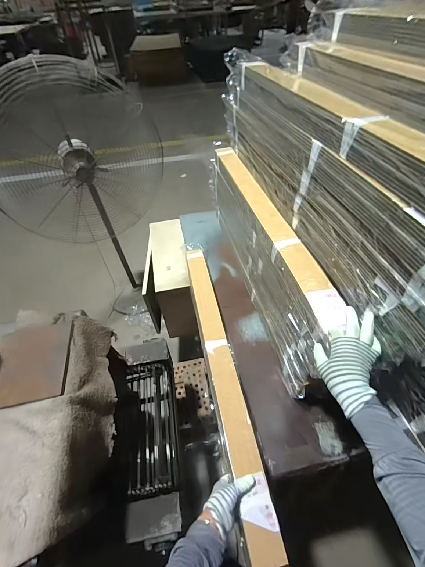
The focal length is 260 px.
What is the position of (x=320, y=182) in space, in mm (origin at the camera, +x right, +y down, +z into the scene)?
(235, -219, 587)

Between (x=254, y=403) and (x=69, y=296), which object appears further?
(x=69, y=296)

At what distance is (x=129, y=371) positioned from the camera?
939 millimetres

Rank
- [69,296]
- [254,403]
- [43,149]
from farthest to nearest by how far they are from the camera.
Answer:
1. [69,296]
2. [43,149]
3. [254,403]

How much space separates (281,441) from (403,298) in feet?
1.757

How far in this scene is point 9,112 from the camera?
1.009m

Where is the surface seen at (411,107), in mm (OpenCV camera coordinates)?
(332, -293, 457)

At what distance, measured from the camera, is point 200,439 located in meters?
1.246

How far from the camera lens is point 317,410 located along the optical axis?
0.780 meters

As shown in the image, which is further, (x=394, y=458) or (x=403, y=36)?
(x=403, y=36)

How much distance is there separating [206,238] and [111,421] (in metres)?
0.933

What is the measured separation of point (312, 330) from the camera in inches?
23.69

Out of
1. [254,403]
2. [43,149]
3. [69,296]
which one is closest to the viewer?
[254,403]

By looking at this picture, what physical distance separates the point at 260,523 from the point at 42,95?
1535 mm

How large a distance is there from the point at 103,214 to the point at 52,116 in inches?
20.88

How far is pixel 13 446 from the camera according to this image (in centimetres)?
51.4

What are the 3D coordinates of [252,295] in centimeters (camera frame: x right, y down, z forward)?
(15.6, 4.8, 103.2)

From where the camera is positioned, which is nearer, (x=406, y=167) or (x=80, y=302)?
(x=406, y=167)

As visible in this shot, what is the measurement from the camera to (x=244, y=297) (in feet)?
3.426

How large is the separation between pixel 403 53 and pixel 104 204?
137.0cm

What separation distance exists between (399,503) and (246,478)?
0.316 metres

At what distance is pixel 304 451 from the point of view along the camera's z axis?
0.705 m

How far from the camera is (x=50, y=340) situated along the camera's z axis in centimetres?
61.4
